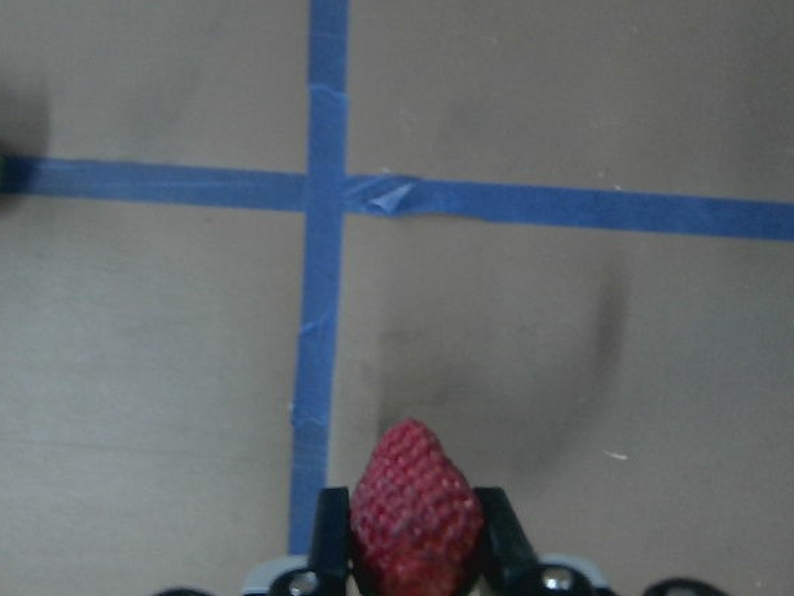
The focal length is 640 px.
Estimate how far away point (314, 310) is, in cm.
17.1
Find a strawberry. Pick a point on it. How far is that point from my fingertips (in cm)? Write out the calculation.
Where the fingertips would meet: at (411, 528), depth ~ 16.0 cm
Strawberry: at (417, 512), depth ~ 13.0 cm
Ahead = object depth - fingertip depth = 13.0 - 16.0 = -3.0 cm
Right of the fingertips ~ -0.1 cm
Down from the fingertips ~ -1.4 cm
Distance = sqrt(ahead**2 + right**2 + down**2) = sqrt((-3.0)**2 + (-0.1)**2 + (-1.4)**2) = 3.3 cm
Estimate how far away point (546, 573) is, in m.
0.114
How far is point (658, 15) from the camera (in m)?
0.162
